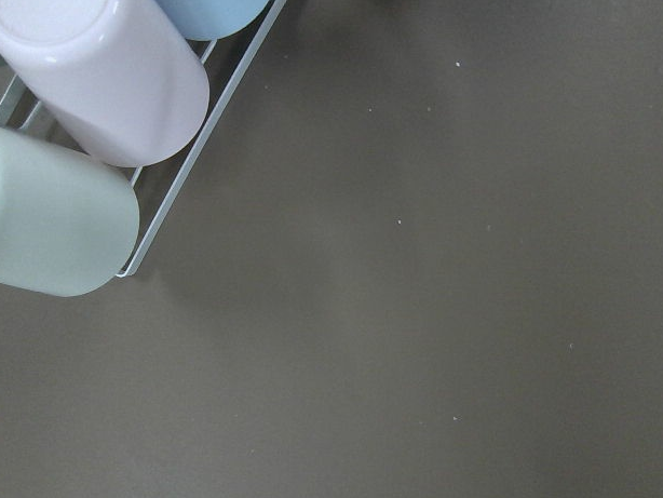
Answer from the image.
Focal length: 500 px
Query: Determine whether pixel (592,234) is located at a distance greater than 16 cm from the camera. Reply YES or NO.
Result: YES
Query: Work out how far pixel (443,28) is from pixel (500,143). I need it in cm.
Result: Estimated: 8.5 cm.
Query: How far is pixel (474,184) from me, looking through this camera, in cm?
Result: Roughly 33.7 cm.
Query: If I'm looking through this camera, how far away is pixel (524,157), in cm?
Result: I'd estimate 33.6 cm.
